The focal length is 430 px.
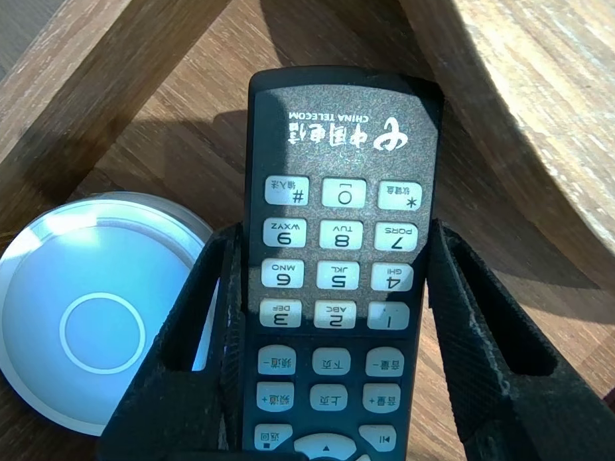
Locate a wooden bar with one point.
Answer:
[64,105]

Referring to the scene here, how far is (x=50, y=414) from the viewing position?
0.419 feet

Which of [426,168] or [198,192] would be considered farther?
[198,192]

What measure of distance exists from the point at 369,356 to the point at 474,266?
0.102 ft

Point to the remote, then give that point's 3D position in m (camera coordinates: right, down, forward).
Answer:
(340, 256), at (0.007, 0.006, 0.094)

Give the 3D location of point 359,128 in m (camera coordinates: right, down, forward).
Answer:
(0.011, -0.021, 0.089)

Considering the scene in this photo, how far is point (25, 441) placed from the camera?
0.123m

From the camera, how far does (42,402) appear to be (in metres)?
0.127

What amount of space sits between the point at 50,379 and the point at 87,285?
0.033 metres

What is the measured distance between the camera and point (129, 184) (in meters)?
0.170

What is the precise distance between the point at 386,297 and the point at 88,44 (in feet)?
0.319

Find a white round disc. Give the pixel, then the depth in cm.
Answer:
(83, 309), 12.6 cm

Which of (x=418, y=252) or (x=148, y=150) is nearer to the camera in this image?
(x=418, y=252)

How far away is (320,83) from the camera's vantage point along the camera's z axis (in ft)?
0.286

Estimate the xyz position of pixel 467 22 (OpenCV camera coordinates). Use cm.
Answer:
(2.8, -3.7, 7.8)

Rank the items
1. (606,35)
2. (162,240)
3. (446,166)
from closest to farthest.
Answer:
(606,35) → (162,240) → (446,166)

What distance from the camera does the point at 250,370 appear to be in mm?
96

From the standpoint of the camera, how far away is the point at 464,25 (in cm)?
7.8

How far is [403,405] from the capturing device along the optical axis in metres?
0.101

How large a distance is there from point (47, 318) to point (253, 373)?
7.4 cm
